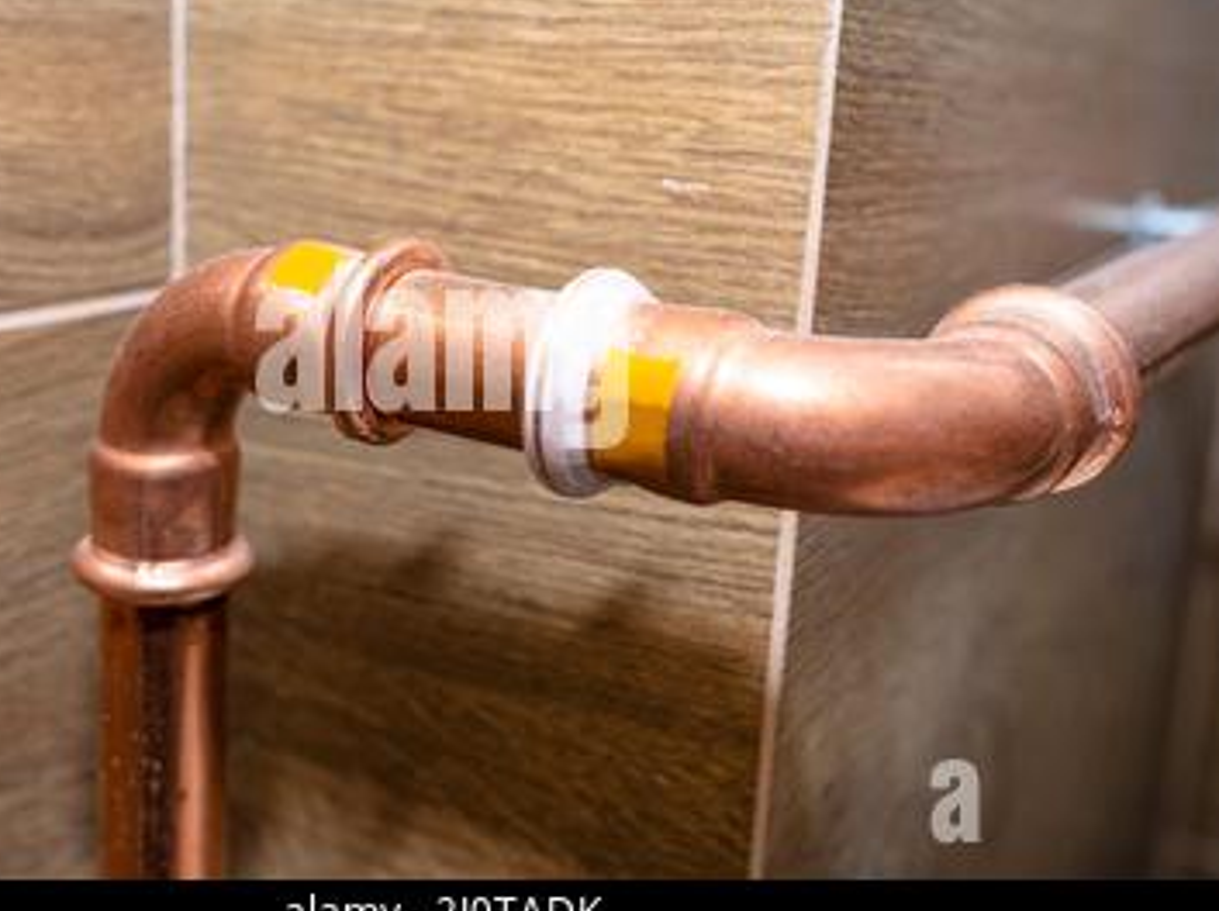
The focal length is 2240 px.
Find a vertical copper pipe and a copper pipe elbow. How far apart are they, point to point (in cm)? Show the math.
Vertical copper pipe: at (164, 740), depth ≈ 38.7 cm
Copper pipe elbow: at (899, 408), depth ≈ 30.4 cm
Difference across the image ≈ 12.4 cm
Depth difference = 38.7 − 30.4 = 8.3 cm
Total distance = √(difference across the image² + depth difference²) = √(12.4² + 8.3²) = 14.9 cm
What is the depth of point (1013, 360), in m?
0.31
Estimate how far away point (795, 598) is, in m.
0.40
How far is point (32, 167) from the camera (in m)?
0.42
